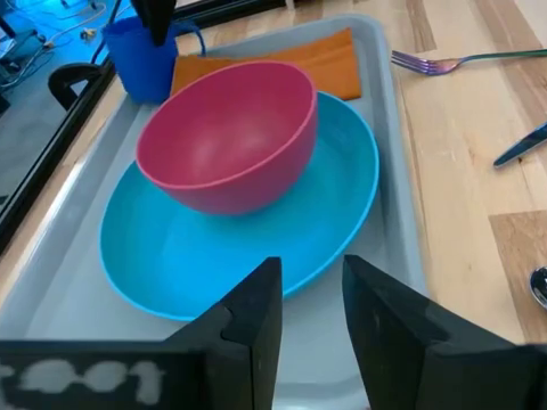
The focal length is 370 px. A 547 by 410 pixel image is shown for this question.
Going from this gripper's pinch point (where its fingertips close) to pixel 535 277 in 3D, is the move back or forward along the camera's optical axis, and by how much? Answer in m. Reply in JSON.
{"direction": "forward", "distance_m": 0.102}

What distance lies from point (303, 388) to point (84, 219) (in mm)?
308

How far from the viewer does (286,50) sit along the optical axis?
486 millimetres

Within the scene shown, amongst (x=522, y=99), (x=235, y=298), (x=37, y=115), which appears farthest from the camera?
(x=37, y=115)

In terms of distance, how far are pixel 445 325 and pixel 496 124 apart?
310 millimetres

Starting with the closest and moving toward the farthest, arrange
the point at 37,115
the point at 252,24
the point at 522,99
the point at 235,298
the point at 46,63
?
the point at 235,298 < the point at 522,99 < the point at 252,24 < the point at 37,115 < the point at 46,63

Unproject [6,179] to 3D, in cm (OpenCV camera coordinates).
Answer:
(-166.6, -15.9, 231.9)

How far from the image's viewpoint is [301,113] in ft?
0.96

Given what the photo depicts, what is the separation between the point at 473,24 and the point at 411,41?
6.7cm

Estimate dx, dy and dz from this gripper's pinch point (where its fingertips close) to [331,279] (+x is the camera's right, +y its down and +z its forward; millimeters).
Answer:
(30, 35, 161)

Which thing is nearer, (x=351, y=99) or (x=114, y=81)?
(x=351, y=99)

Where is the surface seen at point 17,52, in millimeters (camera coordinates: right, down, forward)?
(-2521, -1500, 3674)

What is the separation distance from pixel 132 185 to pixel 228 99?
134 millimetres

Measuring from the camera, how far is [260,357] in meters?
0.06

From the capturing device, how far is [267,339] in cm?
7.2

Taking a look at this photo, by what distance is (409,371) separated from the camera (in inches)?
2.52

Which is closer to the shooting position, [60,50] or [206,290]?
[206,290]

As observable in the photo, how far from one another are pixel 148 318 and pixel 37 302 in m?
0.13

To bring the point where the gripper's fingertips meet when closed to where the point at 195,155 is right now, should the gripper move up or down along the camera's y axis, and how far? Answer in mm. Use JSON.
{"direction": "up", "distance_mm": 63}

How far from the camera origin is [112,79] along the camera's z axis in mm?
624

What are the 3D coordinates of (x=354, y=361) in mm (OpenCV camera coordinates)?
(51, 99, 230)

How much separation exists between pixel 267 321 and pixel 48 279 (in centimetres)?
36.9

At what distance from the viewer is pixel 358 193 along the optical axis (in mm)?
283

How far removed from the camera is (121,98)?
524 mm

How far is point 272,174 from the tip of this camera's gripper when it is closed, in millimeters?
143

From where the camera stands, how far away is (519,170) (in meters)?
0.28

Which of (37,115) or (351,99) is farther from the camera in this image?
(37,115)
